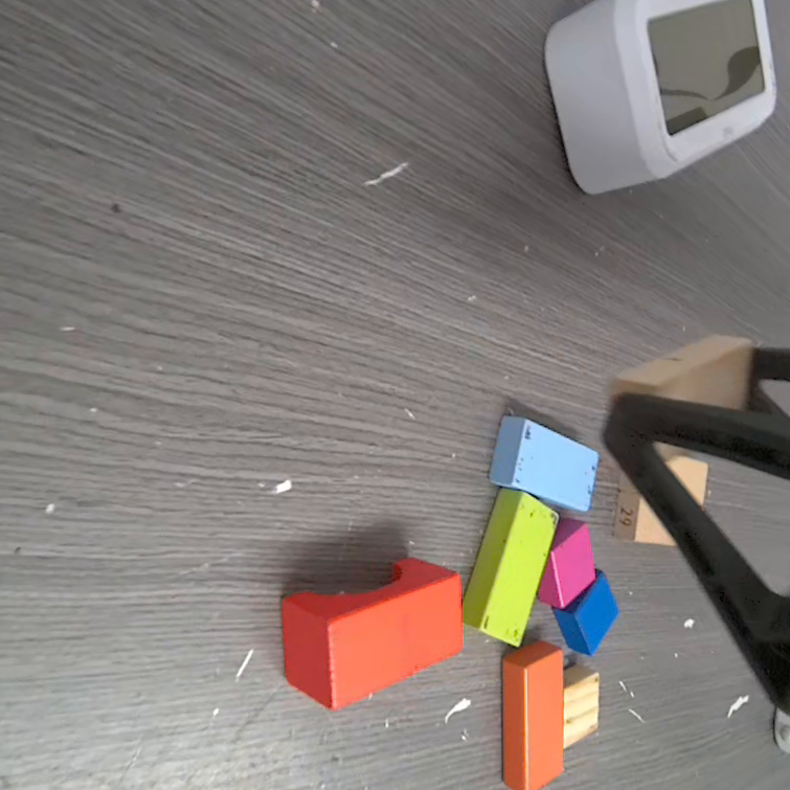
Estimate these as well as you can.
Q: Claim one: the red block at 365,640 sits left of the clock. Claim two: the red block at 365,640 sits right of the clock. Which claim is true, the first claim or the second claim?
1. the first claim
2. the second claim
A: 1. the first claim
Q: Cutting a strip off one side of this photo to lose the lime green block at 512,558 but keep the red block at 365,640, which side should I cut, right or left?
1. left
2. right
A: 2. right
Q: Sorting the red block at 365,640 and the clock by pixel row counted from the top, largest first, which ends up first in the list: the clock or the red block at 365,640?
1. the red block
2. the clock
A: 1. the red block
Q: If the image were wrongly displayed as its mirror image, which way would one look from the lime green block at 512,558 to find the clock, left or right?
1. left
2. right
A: 1. left
